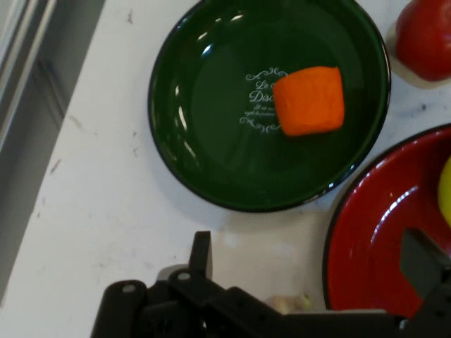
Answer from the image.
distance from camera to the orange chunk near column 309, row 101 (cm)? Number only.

35.0

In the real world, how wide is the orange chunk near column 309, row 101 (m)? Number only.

0.057

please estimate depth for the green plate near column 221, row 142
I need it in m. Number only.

0.428

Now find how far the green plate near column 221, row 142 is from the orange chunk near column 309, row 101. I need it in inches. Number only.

4.3

